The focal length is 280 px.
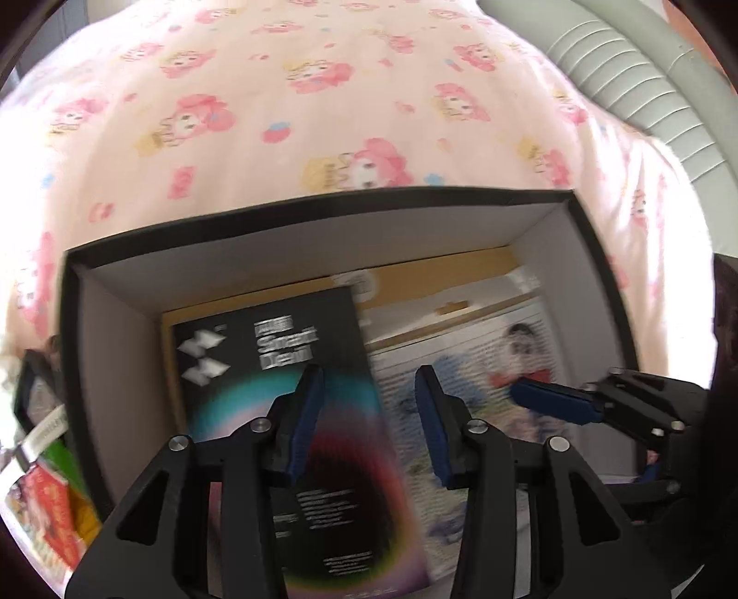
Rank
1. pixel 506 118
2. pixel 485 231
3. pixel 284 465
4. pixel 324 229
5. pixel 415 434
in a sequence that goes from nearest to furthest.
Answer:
pixel 284 465, pixel 324 229, pixel 415 434, pixel 485 231, pixel 506 118

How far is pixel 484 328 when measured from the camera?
16.7 cm

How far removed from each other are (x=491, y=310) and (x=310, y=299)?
11.5 cm

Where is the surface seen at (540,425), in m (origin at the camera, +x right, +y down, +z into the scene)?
(0.124, 0.089, 0.162)

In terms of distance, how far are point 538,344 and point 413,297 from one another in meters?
0.10

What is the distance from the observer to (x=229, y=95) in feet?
0.66

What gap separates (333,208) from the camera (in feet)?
0.33

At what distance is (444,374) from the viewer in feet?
0.50

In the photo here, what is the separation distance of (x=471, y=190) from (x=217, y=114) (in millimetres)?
235

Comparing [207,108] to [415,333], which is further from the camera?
[207,108]

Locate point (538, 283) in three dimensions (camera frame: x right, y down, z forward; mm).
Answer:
(140, -15, 202)

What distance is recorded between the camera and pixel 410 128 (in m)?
0.24

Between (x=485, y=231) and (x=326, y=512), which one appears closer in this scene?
(x=326, y=512)

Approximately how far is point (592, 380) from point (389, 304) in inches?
6.99

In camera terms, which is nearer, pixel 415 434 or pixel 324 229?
pixel 324 229

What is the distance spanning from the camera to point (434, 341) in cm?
15.7

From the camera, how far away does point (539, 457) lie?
0.06 meters

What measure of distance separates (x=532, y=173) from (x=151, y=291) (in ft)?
1.21

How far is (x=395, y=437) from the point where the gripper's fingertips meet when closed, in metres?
0.04

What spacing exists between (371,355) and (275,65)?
13.02 inches

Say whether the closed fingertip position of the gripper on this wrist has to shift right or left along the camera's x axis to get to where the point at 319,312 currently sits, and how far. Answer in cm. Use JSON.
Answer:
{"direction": "left", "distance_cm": 2.4}

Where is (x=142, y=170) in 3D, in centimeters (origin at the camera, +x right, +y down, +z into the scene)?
(-18.4, -10.8, 15.8)

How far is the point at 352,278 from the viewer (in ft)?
0.57

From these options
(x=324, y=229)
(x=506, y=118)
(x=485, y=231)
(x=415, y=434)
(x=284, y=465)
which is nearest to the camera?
(x=284, y=465)

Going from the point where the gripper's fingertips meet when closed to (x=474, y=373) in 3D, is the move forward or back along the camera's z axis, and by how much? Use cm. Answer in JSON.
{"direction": "forward", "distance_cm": 2.6}

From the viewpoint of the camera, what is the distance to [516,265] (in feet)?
0.70

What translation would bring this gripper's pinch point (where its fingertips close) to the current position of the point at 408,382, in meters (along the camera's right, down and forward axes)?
(0.023, 0.009, 0.017)
